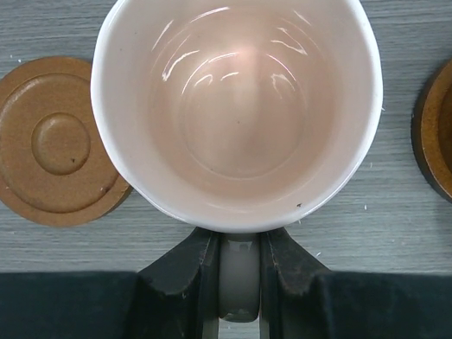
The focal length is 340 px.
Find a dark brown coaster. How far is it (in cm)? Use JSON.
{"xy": [47, 165], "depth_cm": 22.0}
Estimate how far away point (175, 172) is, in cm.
12.3
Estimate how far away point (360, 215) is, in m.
0.216
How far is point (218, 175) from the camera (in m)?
0.139
